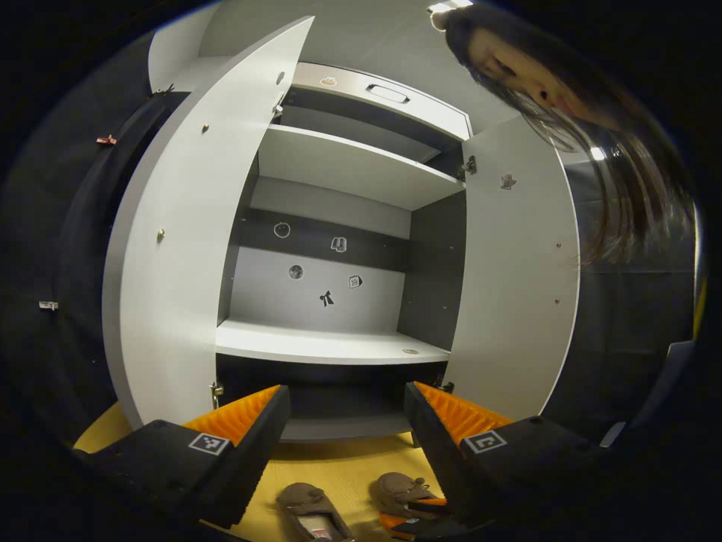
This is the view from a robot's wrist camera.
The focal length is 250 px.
Query: Could you estimate how far pixel (x=315, y=439) is from the camera?
Result: About 342 millimeters
Query: How far apart are pixel (x=315, y=439) and pixel (x=475, y=137) in real space, point to point?
Result: About 853 millimeters
Query: Is pixel (x=475, y=137) located more distant from the camera compared to pixel (x=214, y=328)? Reply YES or NO.
Result: YES
